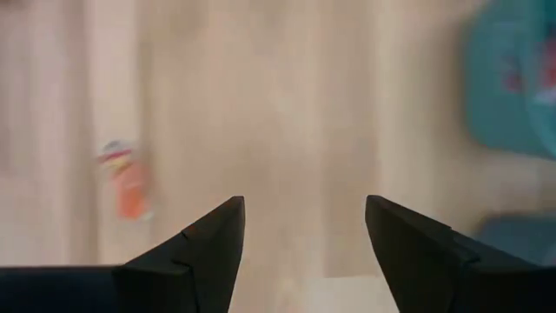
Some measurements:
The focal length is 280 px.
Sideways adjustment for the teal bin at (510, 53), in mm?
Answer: It's 138 millimetres to the right.
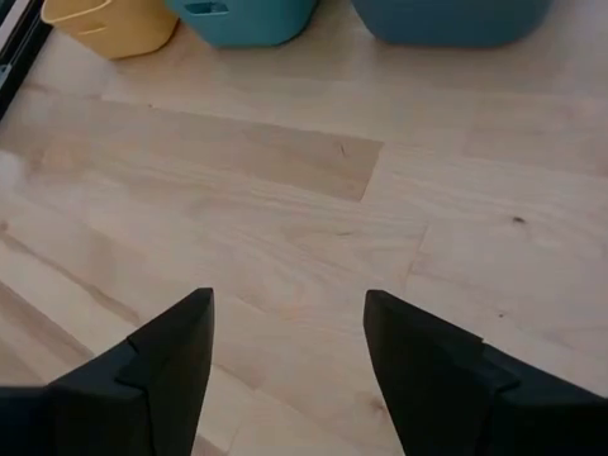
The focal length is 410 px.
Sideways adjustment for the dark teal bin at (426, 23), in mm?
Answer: It's 104 millimetres to the right.
